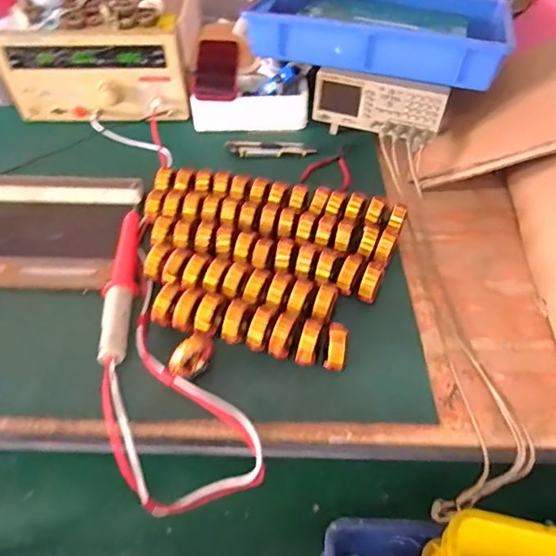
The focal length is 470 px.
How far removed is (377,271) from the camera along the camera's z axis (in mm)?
605

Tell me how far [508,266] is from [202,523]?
0.857m

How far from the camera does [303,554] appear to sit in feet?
3.503

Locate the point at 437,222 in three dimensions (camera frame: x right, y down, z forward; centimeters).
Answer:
(24.7, -8.6, 73.0)

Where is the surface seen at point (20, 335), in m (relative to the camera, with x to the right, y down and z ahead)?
(-0.321, 0.071, 0.587)

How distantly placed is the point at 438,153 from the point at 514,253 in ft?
0.660

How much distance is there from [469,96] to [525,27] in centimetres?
24.0

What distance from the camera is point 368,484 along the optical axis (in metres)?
1.114

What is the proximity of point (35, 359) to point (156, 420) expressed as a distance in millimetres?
176

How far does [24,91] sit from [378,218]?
659mm

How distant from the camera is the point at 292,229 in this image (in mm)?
659

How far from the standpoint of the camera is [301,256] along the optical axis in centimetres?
62.8

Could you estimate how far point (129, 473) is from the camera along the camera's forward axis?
536mm

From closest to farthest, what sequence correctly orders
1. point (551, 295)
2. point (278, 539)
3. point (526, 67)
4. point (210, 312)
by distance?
1. point (210, 312)
2. point (551, 295)
3. point (526, 67)
4. point (278, 539)

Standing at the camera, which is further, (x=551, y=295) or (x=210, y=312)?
(x=551, y=295)

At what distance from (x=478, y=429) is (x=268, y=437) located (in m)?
0.237

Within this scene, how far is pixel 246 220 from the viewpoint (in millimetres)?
664

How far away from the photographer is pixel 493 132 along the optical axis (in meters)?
0.717

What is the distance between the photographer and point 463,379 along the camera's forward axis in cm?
57.2

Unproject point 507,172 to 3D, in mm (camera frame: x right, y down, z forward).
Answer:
(374, -172, 764)

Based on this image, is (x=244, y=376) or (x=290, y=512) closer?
(x=244, y=376)

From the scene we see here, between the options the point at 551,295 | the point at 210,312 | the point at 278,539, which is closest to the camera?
the point at 210,312

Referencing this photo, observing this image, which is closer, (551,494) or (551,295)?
(551,295)
